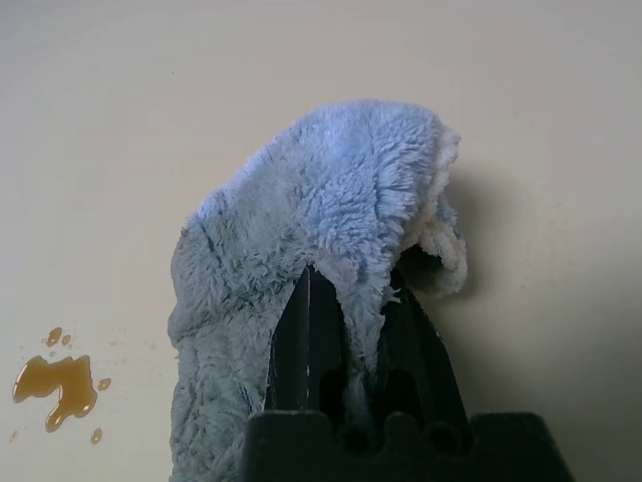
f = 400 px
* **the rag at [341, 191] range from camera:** 0.10 m
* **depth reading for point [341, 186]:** 0.10 m
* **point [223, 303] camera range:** 0.12 m
